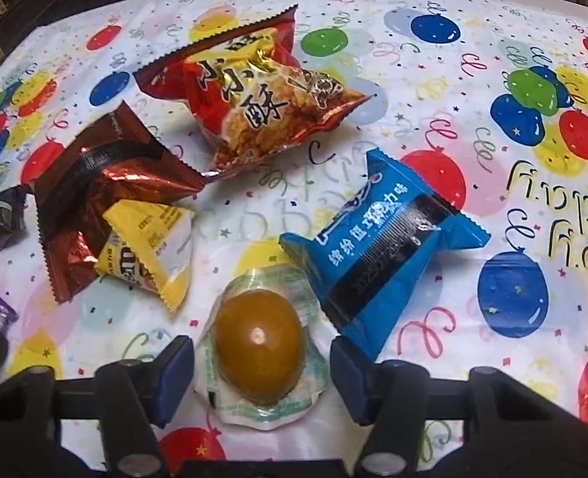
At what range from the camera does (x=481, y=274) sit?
0.19 metres

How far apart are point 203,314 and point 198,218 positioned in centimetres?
5.6

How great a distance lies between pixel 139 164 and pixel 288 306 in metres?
0.10

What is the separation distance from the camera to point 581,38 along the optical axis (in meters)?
0.30

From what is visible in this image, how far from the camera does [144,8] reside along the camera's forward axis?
38.9cm

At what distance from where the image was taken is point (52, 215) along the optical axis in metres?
0.20

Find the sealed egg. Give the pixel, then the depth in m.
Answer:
[257,347], 0.152 m

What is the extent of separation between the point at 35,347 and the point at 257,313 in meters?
0.13

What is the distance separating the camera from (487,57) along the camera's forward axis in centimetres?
28.0

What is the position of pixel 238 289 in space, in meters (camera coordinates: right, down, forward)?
(-0.023, 0.021, 0.172)

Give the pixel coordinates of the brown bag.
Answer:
[100, 197]

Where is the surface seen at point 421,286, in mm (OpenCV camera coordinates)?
(59, 22, 187)

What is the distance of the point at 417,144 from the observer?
0.23 m

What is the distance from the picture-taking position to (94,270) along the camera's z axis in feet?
0.66

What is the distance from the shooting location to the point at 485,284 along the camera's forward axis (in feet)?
0.60

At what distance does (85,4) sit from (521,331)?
2.98m

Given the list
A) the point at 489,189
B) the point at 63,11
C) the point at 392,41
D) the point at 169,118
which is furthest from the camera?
the point at 63,11

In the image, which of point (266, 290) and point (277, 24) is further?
point (277, 24)

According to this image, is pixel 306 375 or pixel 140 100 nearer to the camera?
pixel 306 375
